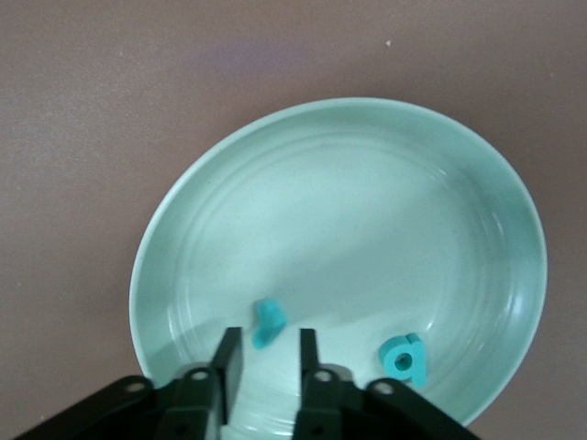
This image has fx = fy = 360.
Input: Find the depth of the surface at <449, 120>.
Output: 14.3 cm.
Input: Locate the green plate and estimate the distance from the camera (centimetres). If something is missing from the image, reply "None".
Output: <340, 114>, 14.9 cm
